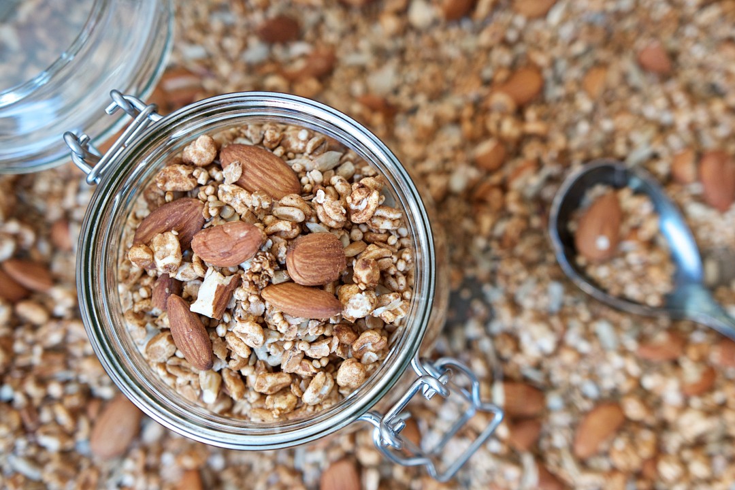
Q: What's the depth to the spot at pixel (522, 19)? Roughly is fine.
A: 11 in
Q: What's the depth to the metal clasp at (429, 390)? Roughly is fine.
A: 8 in
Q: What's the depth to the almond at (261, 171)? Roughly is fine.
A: 8 in
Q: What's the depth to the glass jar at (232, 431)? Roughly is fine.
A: 8 in
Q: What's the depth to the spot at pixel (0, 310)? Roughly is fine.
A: 10 in
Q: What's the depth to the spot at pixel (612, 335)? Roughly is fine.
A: 11 in
